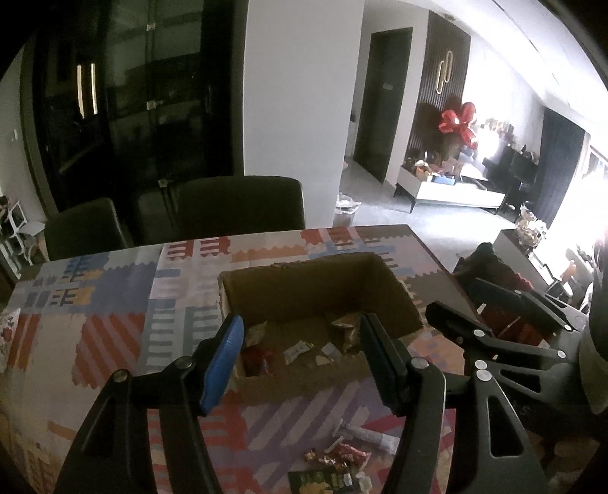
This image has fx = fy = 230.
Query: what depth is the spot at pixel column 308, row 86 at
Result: 1.0m
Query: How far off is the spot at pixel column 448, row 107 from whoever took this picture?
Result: 1.8m
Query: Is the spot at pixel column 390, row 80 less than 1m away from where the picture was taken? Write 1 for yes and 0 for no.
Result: 0
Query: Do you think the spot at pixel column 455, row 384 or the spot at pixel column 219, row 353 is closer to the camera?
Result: the spot at pixel column 455, row 384
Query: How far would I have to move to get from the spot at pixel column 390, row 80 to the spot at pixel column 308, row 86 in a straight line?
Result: 2.1m
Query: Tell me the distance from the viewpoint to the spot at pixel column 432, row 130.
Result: 2.0m
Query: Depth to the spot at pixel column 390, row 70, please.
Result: 2.1m
